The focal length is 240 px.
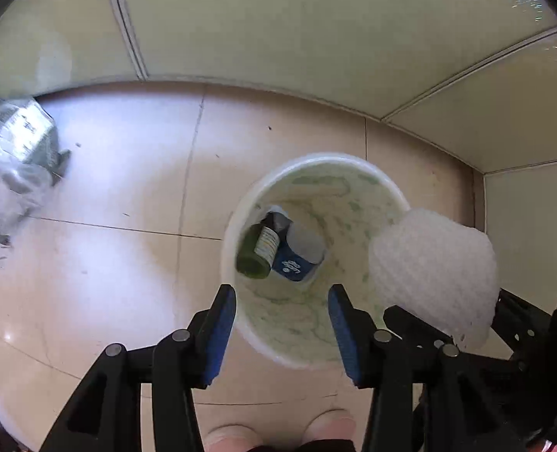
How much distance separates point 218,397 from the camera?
30.0 centimetres

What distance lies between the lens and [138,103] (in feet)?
0.910

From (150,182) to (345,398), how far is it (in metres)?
0.500

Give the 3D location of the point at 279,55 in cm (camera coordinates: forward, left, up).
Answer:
(21.2, 0.0, 18.8)

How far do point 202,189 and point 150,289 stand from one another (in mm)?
155

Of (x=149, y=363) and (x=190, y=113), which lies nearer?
(x=149, y=363)

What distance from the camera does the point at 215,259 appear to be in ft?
1.006

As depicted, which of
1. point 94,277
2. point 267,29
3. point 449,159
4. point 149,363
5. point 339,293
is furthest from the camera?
point 449,159

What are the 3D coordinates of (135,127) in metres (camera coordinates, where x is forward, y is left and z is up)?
(0.278, 0.207, 0.145)

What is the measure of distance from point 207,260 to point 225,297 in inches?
8.40

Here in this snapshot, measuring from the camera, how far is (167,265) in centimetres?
29.0

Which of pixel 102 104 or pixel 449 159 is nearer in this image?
pixel 102 104

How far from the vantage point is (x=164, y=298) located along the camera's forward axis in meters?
0.287

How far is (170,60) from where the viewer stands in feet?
0.697

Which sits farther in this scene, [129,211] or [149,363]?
[129,211]

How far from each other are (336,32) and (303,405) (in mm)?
542

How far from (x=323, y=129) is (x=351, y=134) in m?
0.051

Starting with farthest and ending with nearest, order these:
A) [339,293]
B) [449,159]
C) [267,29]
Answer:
1. [449,159]
2. [267,29]
3. [339,293]

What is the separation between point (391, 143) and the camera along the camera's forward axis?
1.261ft

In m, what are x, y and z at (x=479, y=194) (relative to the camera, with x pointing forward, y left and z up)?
(0.431, -0.500, 0.084)

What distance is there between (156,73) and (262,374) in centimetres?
46.1

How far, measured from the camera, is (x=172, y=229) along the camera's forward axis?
293mm

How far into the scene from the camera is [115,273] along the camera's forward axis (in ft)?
0.880
